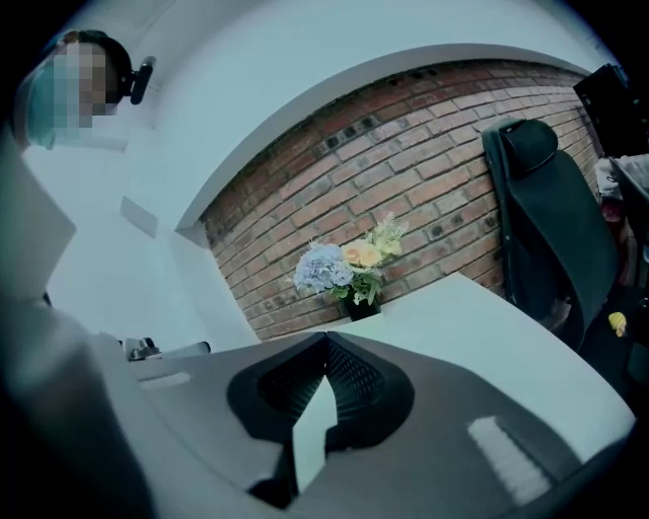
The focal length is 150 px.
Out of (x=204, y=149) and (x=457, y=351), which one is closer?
(x=457, y=351)

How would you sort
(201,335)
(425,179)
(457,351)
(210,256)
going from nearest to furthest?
1. (457,351)
2. (425,179)
3. (201,335)
4. (210,256)

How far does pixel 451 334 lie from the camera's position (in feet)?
0.729

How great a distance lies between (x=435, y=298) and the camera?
0.354 metres

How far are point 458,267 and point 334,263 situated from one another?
0.419m

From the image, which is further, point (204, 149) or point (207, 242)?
point (207, 242)

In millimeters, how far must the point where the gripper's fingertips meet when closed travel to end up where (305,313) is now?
502

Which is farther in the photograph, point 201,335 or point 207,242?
point 207,242

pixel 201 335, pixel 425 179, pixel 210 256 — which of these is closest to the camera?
pixel 425 179

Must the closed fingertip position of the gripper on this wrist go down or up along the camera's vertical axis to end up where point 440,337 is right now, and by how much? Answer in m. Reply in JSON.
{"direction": "down", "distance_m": 0.105}

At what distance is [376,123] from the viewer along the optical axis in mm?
391

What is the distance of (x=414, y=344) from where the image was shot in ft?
0.873

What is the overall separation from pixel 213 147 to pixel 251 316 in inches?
28.36

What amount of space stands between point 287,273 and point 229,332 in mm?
407

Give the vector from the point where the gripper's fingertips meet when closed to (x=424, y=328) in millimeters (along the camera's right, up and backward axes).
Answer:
(222, -110, -179)

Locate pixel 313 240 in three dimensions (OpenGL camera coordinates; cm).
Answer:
(-4.5, 5.0, -51.6)

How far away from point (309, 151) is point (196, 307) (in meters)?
0.757

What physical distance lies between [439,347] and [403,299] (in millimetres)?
234

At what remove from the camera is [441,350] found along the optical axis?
0.677 feet

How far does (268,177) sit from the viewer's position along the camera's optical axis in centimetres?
52.1

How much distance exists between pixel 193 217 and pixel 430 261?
0.951 meters

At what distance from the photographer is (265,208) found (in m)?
0.546

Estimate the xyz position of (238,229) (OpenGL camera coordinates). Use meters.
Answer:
(-0.377, 0.111, -0.597)

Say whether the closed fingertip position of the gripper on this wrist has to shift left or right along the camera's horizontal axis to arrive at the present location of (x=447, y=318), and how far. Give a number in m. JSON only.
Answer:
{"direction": "right", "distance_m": 0.266}

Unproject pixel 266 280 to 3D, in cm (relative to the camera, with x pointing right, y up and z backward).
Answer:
(-24.8, -10.1, -59.6)

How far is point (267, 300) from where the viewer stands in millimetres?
612

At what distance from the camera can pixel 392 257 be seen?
0.453 meters
